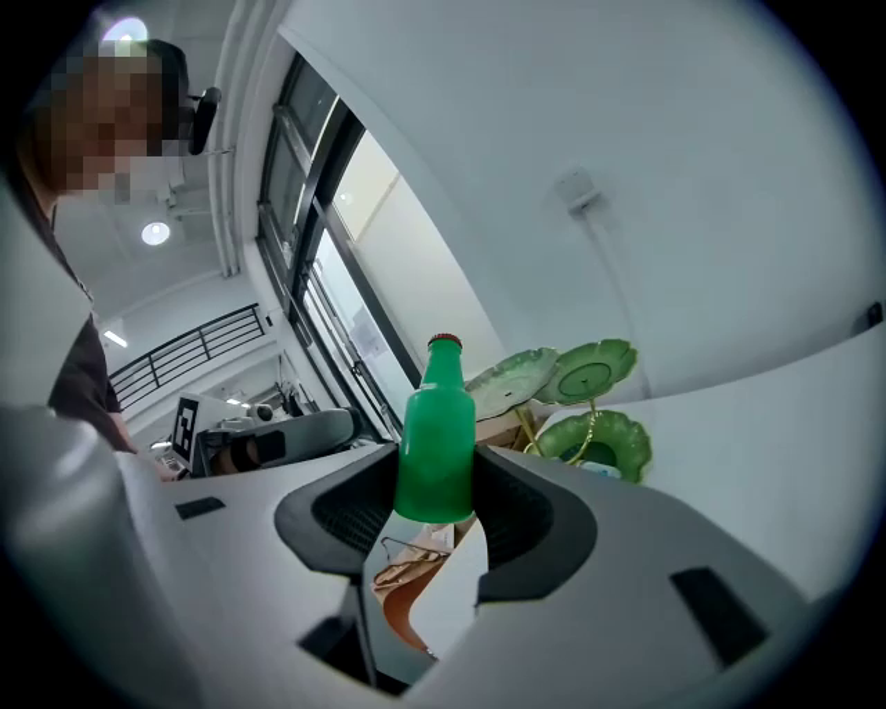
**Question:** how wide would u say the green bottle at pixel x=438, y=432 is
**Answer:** approximately 3.3 centimeters

